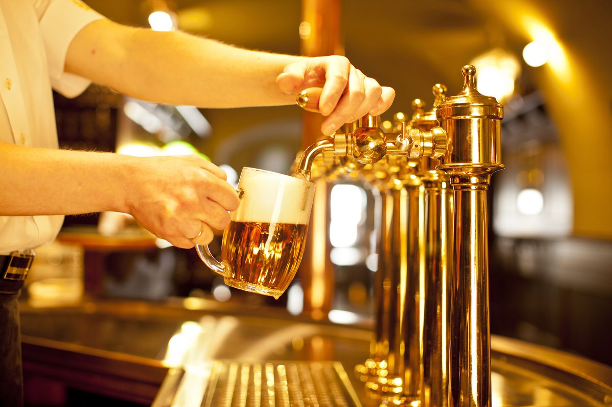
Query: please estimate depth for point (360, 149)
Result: 93.5 centimetres
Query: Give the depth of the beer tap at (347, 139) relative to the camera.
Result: 94.9 centimetres
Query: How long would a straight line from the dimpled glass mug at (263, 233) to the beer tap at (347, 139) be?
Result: 14.6 centimetres
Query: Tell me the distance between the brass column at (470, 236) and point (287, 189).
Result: 21.6 centimetres
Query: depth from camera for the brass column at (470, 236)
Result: 91.2 centimetres
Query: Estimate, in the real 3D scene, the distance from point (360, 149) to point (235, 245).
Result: 18.6 centimetres
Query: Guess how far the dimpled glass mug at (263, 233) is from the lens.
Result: 94.9 centimetres
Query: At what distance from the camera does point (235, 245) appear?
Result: 96.1 centimetres
